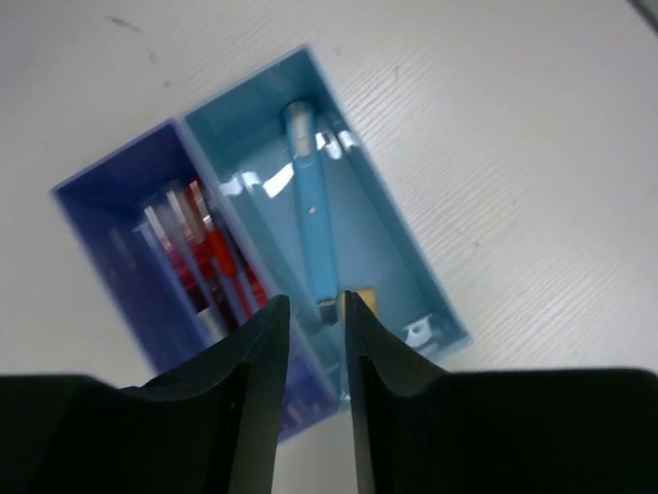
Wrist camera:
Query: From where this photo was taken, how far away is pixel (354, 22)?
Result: Pixel (354, 22) lies at roughly 0.265 meters from the camera.
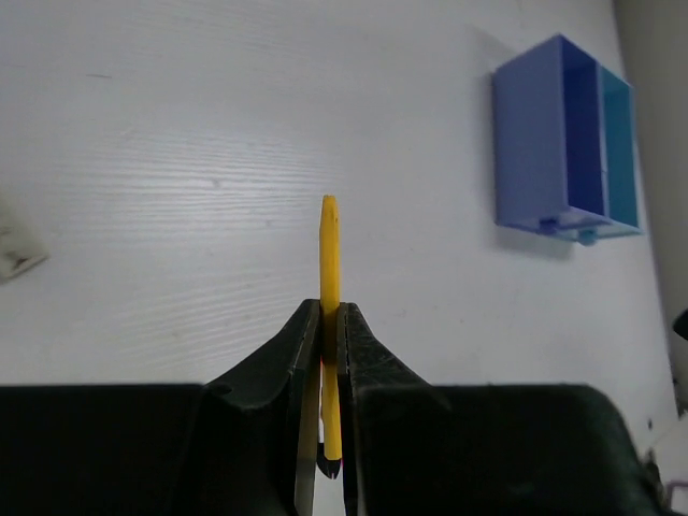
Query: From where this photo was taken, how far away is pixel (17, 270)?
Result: Pixel (17, 270) lies at roughly 0.189 meters from the camera.
